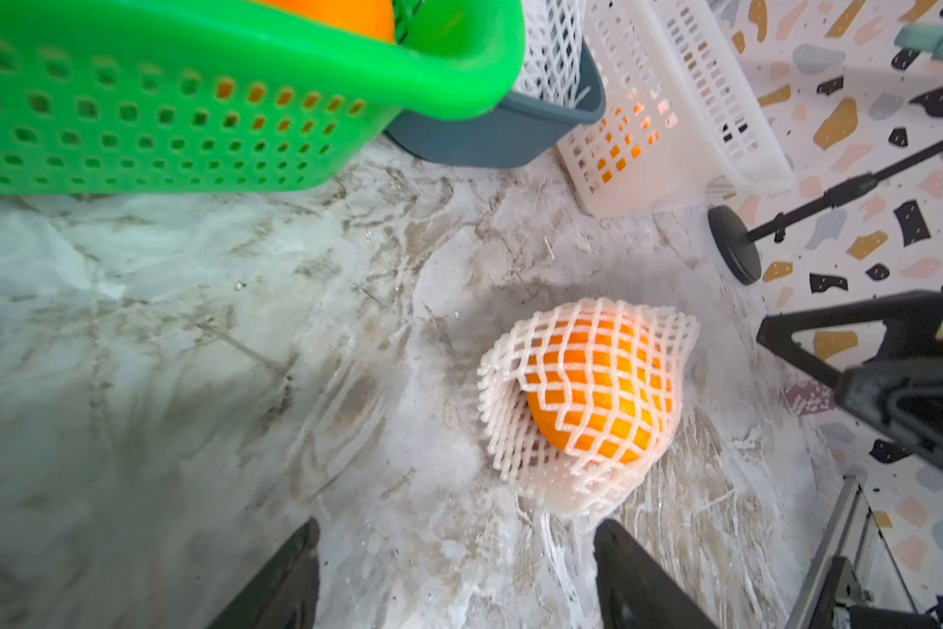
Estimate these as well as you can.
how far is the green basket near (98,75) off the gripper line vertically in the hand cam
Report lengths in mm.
Up by 94 mm.
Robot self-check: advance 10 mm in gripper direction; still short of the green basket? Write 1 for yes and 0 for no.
1
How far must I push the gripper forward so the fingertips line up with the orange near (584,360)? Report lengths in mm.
83 mm.
